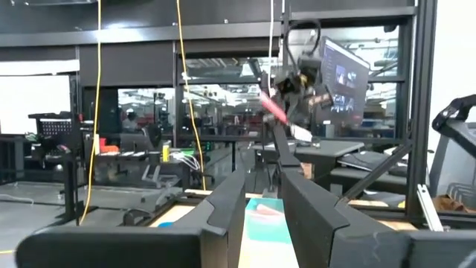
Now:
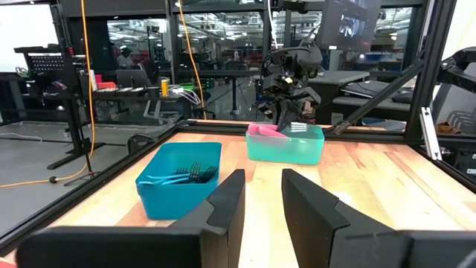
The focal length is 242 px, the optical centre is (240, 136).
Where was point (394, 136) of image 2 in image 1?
[395, 213]
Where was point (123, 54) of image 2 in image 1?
[128, 117]
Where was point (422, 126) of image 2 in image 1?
[421, 204]
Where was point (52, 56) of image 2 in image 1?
[62, 122]
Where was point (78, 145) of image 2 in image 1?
[70, 209]
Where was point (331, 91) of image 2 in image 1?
[328, 163]
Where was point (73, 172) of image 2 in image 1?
hidden
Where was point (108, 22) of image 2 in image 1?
[119, 90]
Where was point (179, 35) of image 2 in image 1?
[183, 101]
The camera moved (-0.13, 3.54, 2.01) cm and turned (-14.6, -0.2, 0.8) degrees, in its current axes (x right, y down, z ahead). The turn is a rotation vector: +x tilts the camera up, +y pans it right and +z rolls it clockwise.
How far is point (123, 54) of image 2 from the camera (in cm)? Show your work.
Same point in image 1: (128, 117)
Lens distortion: small
Corrected for the turn = (128, 117) rotated by (14.6, 0.2, -0.8) degrees = (122, 54)
Shift in x = 122 - 123 = -1 px, too small to triangulate
Depth ≈ 368.3 cm
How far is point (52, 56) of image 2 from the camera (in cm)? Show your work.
Same point in image 1: (62, 122)
Lens distortion: small
Corrected for the turn = (62, 122) rotated by (14.6, 0.2, -0.8) degrees = (54, 61)
Shift in y = 61 - 56 = 5 px, too small to triangulate
Depth ≈ 197.5 cm
